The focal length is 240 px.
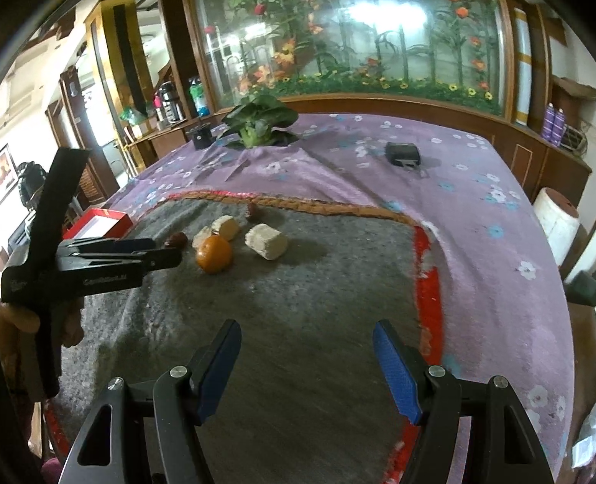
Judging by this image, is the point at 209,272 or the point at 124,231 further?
the point at 124,231

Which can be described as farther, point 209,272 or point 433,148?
point 433,148

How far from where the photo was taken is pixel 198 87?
49.26 inches

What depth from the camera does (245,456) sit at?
3.59 inches

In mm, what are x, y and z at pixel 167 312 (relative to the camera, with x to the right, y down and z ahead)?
(-117, 60, 181)

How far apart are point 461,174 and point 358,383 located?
32.6 centimetres

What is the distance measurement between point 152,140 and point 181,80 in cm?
53.7

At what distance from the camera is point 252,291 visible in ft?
0.613

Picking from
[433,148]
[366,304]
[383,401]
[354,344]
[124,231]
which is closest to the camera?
[383,401]

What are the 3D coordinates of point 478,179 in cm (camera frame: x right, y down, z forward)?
(26.5, -10.1, 26.8)

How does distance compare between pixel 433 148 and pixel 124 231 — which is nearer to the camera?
pixel 124 231

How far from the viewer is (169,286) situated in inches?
8.06

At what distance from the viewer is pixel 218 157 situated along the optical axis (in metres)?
0.475

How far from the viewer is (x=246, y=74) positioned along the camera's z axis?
119.6cm

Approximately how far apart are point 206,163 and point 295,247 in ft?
1.198

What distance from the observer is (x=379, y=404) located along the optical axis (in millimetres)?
106

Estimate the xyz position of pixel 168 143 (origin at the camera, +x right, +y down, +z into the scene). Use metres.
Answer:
(-0.979, -0.767, 1.487)

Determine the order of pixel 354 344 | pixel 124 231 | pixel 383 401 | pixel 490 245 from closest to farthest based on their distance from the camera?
pixel 383 401
pixel 354 344
pixel 490 245
pixel 124 231

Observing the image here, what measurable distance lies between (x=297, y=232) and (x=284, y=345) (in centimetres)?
11.5

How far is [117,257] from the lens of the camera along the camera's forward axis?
0.462 feet

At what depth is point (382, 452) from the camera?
0.083 m

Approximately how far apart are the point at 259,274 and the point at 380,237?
0.111m

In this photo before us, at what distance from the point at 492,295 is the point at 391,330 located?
0.422 ft
